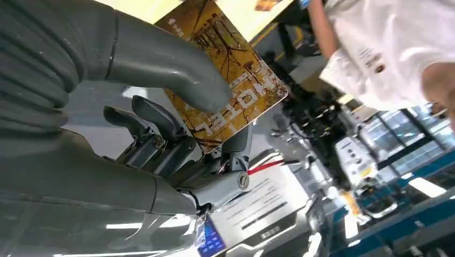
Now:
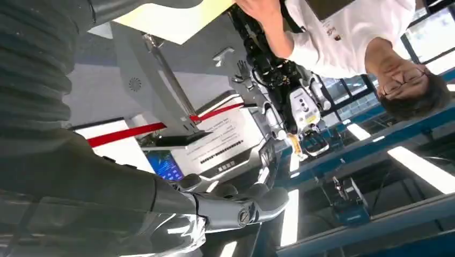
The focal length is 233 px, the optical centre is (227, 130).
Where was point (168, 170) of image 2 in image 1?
[208, 237]
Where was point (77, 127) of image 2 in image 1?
hidden
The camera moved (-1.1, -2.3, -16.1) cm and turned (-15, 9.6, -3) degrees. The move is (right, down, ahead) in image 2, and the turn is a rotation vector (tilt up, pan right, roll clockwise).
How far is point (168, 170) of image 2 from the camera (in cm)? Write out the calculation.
Match in image 1: (208, 237)
Lens distortion: small
With the camera's turn undone = (208, 237) rotated by (15, -9.6, 3) degrees = (167, 169)
Disparity in x = 167 - 168 = -1 px, too small to triangulate
Estimated depth ≈ 887.5 cm
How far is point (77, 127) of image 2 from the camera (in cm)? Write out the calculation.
Match in image 1: hidden, so can't triangulate
Estimated depth ≈ 328.2 cm
